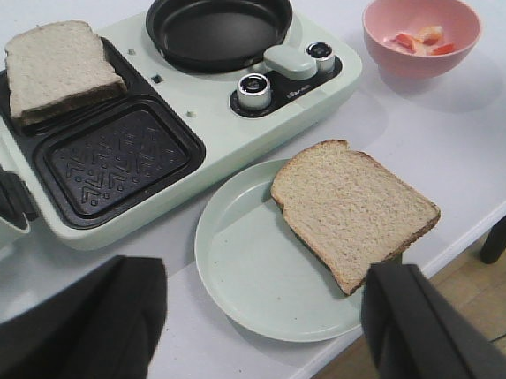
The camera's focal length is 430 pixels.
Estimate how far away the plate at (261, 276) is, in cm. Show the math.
Physical size ≈ 16.7 cm
Opposite edges: (223, 185), (314, 340)
Size in pixels = √((314 − 223)² + (340 − 185)²) = 180 px
Distance = focal length × physical size / size in pixels = 430 × 16.7 / 180 = 39.9 cm
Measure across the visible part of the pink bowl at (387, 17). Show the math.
Physical size ≈ 12.5 cm
Opposite edges: (365, 38), (478, 38)
Size in pixels = 478 − 365 = 113 px
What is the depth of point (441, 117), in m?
0.499
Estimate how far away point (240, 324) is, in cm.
34.6
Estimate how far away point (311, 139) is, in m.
0.487
